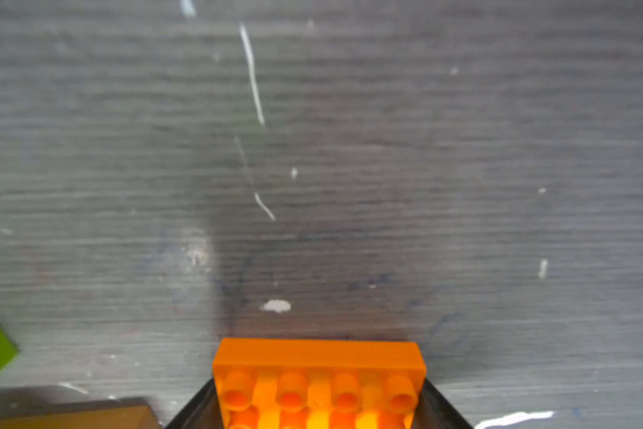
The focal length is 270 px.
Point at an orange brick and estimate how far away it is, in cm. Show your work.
Pixel: (340, 390)
Endpoints: (217, 390), (418, 395)
Span in pixels = sqrt((418 - 217)**2 + (395 - 390)**2) = 201 px
Actual span ~ 5.9 cm
Distance from the camera = focal length * actual span / span in pixels = 270 * 5.9 / 201 = 7.9 cm
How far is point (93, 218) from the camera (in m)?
0.07
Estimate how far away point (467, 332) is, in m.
0.08
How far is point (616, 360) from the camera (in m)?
0.09
